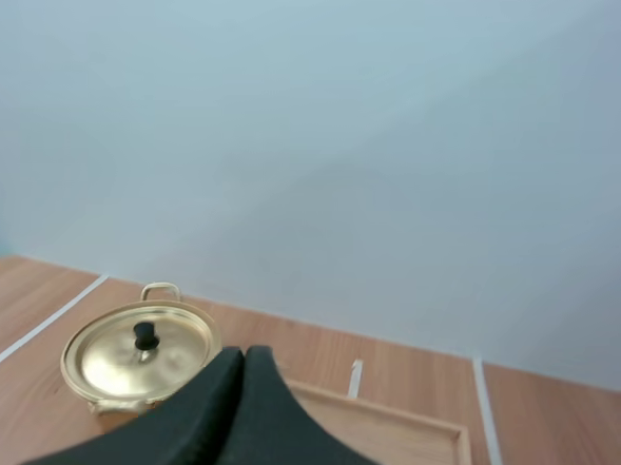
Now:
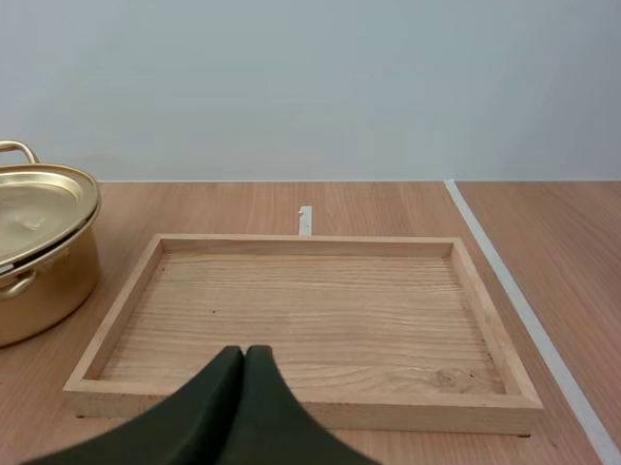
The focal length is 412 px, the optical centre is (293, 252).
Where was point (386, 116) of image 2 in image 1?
[432, 306]
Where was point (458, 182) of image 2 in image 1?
[484, 363]
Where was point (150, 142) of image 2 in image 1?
[253, 284]
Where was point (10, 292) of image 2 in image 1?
hidden
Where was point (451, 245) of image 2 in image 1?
[459, 432]
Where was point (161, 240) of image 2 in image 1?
hidden
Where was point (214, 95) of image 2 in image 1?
[307, 266]
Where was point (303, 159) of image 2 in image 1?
[363, 320]
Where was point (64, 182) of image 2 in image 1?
[198, 325]
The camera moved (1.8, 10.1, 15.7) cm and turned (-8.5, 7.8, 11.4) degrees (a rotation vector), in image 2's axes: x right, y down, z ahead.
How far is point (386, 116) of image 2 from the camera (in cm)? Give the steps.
In image 1: (432, 306)
Lens distortion: small
Without the rotation = (432, 306) rotated by (8.5, -7.8, -11.4) degrees = (373, 222)
Disparity in y = 222 − 116 = 106 px
Pixels from centre = 222 − 252 = -30 px
Depth = (focal length × move down − pixels from centre × move ahead) ÷ disparity = (412 × 10.1 − (-30) × 15.7) ÷ 106 = (4161.2 − (-471)) ÷ 106 = 4632.2 ÷ 106 = 43.7 cm
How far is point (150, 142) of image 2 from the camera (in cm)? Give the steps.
In image 1: (253, 284)
Lens distortion: small
Without the rotation = (253, 284) rotated by (8.5, -7.8, -11.4) degrees = (197, 236)
Disparity in y = 236 − 142 = 94 px
Pixels from centre = 236 − 252 = -16 px
Depth = (focal length × move down − pixels from centre × move ahead) ÷ disparity = (412 × 10.1 − (-16) × 15.7) ÷ 94 = (4161.2 − (-251.2)) ÷ 94 = 4412.4 ÷ 94 = 46.9 cm
